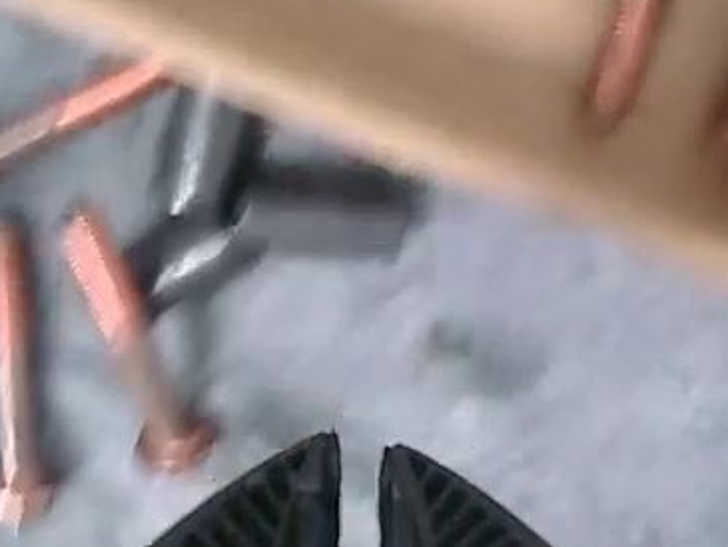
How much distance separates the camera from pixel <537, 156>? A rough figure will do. 17 centimetres
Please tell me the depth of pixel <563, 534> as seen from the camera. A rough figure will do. 23 centimetres
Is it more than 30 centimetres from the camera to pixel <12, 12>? no
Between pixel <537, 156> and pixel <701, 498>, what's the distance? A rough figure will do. 11 centimetres
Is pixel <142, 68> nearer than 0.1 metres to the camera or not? no
